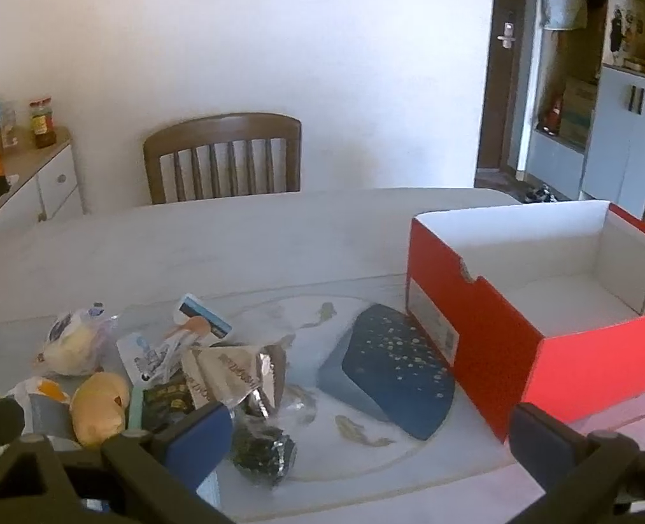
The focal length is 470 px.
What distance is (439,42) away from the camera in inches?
51.68

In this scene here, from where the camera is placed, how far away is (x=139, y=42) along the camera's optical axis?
1.170 m

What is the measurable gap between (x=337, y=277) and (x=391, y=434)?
0.243 meters

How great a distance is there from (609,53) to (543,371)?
2.673 m

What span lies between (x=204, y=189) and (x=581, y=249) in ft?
3.512

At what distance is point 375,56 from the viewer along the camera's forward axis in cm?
131.1

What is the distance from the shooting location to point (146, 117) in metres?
1.275

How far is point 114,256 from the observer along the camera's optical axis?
621mm

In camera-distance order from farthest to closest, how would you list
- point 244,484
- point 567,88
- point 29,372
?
point 567,88, point 29,372, point 244,484

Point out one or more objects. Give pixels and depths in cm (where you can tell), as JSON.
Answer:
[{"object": "blue placemat", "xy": [383, 379], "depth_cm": 40.8}, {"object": "dark crumpled wrapper", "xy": [263, 452], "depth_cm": 29.7}, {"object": "empty red shoebox", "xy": [568, 321]}, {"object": "box", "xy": [627, 351], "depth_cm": 31.6}]

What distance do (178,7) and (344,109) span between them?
0.583 metres

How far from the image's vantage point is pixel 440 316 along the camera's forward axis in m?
0.422

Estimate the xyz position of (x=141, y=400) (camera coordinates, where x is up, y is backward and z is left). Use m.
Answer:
(-0.112, -0.367, 0.154)

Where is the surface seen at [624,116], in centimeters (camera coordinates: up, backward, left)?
(81.6, -208.1, -158.0)

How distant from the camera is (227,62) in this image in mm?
1251

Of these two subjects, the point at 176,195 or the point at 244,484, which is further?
the point at 176,195

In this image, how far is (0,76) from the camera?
1.104 m

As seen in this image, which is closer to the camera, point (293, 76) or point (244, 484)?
point (244, 484)
